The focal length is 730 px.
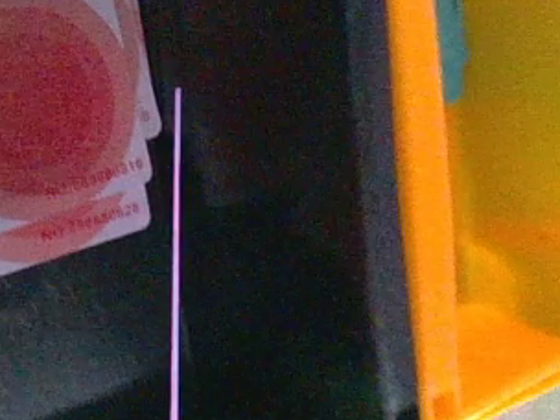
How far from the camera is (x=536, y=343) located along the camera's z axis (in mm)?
256

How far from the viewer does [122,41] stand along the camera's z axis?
0.572 feet

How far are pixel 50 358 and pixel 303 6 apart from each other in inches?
4.14

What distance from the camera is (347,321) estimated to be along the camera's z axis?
14.9 centimetres

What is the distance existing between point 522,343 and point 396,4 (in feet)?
0.519

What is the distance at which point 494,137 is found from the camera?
25.8 cm

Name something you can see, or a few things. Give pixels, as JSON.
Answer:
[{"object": "credit card", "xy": [175, 273]}]

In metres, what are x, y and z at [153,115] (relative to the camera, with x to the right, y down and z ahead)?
(-0.032, -0.024, 0.182)

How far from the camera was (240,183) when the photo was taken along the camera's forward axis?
166 mm

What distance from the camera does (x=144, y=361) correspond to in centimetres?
19.4

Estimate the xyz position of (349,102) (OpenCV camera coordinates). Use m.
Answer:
(0.012, -0.019, 0.134)

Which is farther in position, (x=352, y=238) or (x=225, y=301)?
(x=225, y=301)

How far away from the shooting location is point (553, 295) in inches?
10.18

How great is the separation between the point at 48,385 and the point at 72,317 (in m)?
0.019

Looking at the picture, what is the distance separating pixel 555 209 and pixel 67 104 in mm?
162

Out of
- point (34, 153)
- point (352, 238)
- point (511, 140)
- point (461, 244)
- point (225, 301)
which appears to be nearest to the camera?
point (352, 238)

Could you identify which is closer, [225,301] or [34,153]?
[34,153]

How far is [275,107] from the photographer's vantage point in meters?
0.151
